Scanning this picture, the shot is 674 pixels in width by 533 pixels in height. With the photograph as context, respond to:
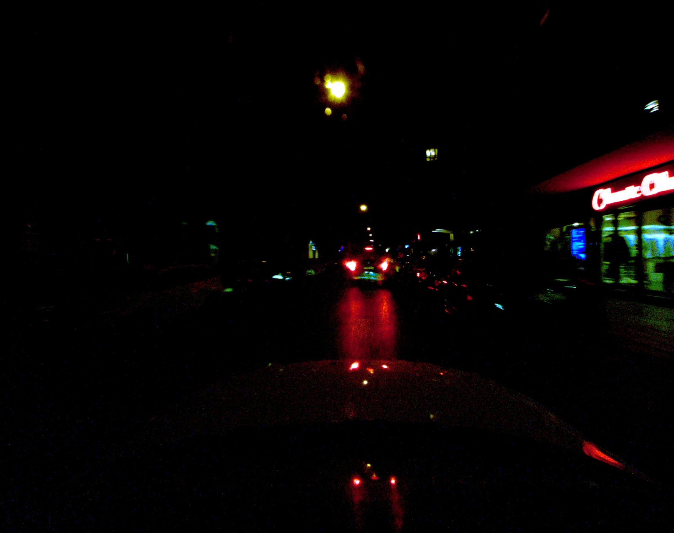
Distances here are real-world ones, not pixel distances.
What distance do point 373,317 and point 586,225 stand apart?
316 inches

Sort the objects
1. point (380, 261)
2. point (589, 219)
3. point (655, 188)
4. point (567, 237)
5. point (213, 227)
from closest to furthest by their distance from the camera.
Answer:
1. point (655, 188)
2. point (589, 219)
3. point (567, 237)
4. point (380, 261)
5. point (213, 227)

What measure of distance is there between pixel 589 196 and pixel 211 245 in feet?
58.7

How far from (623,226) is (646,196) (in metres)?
4.03

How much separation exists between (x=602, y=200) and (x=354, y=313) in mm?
8186

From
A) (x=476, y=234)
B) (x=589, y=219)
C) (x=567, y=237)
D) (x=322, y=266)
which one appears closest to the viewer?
(x=589, y=219)

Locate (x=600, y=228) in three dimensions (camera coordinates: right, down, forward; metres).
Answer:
(9.91, -1.41, 9.65)

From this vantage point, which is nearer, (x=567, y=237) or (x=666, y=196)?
(x=666, y=196)

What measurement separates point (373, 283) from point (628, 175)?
31.2 feet

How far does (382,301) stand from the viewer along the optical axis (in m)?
8.81

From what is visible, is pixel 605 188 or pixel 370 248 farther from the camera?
pixel 370 248

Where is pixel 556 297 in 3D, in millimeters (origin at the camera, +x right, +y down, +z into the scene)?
(3348, 471, 3966)

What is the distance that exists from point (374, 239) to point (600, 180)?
27.2ft

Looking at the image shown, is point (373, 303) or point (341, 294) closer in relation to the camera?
point (373, 303)

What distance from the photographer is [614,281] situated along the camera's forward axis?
8139 mm

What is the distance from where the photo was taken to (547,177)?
7.78 metres

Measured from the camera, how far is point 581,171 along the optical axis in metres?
7.10

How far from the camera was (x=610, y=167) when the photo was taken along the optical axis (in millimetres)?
6716

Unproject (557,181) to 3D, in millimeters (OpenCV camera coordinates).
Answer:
(6973, -2635, 8144)

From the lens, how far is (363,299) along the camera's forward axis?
9.14 m

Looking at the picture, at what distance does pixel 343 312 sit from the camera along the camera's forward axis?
7.26 meters

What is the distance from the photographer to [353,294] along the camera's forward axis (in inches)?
409

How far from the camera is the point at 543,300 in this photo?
3950mm
